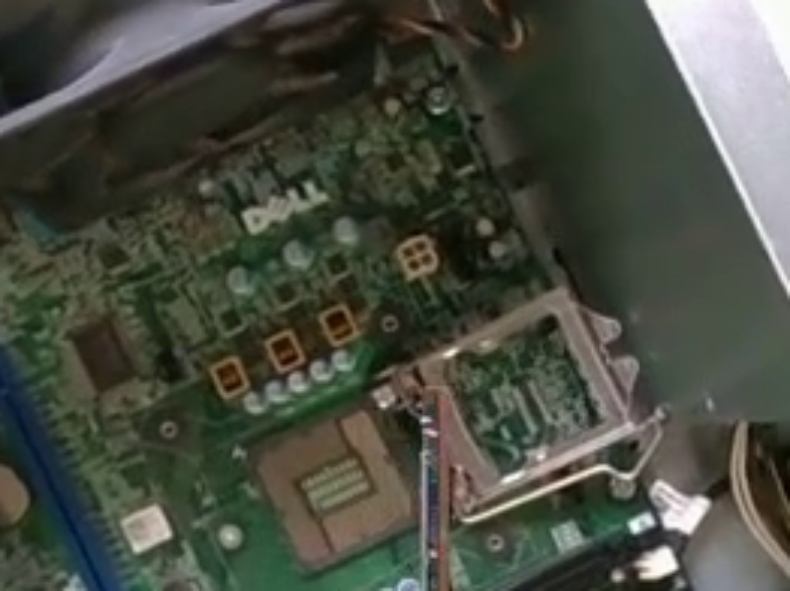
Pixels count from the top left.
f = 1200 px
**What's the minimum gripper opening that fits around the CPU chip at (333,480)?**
about 3.9 cm

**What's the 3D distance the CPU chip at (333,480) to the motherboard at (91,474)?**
about 7.4 cm

